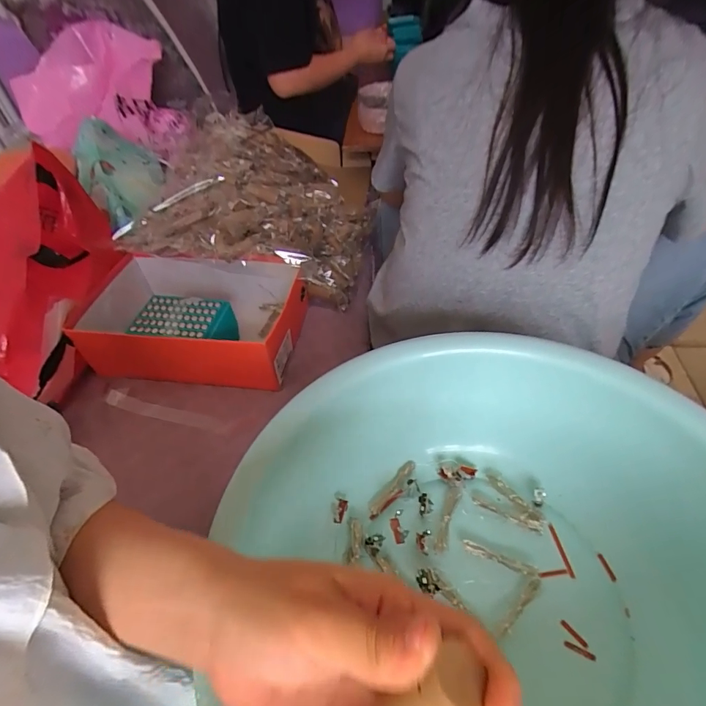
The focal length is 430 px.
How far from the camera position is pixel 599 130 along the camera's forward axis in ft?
1.34

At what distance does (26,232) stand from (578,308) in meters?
0.72

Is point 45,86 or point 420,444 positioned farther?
point 45,86

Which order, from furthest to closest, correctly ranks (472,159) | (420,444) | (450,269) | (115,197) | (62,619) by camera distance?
(115,197)
(450,269)
(472,159)
(420,444)
(62,619)

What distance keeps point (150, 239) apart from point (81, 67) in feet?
1.77

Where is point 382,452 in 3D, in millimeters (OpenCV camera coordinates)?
(28, 93, 398)

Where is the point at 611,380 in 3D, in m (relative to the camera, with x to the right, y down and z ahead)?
(0.202, 0.021, 0.332)

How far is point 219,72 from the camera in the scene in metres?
1.14

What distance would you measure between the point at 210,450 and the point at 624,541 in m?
0.48

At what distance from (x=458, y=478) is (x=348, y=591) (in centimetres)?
26.7

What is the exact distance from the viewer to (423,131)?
49.2 cm

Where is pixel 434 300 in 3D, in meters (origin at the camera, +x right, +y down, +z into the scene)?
(0.106, -0.068, 0.553)

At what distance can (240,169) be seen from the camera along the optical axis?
28.56 inches

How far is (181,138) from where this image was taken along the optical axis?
3.022ft

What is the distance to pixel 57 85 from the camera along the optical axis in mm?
904

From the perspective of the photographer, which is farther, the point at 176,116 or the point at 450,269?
the point at 176,116

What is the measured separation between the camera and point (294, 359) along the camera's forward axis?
0.70 meters

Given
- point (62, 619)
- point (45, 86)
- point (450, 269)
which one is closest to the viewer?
point (62, 619)

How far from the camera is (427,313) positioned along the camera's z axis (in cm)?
56.7

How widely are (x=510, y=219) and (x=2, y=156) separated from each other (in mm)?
1383

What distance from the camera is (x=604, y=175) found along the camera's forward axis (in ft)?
1.36

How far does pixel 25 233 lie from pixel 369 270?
55.3cm

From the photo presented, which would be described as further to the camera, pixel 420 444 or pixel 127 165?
pixel 127 165
